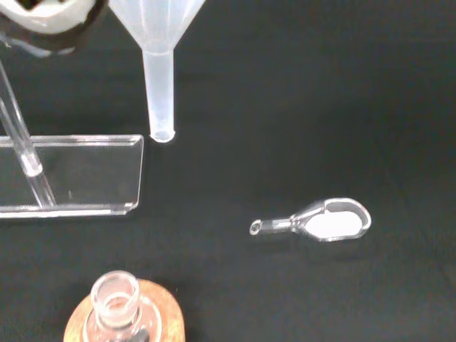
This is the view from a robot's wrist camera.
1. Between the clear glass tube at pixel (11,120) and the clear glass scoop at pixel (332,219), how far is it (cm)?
roughly 28.4 cm
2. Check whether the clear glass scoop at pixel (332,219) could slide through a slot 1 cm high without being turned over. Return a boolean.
false
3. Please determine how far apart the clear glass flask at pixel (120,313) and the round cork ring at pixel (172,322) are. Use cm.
roughly 6.3 cm
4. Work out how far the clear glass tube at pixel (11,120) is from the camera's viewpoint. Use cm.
roughly 36.1 cm
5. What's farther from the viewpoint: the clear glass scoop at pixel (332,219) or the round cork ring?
the clear glass scoop
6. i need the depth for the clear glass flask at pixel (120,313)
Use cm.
roughly 24.3 cm
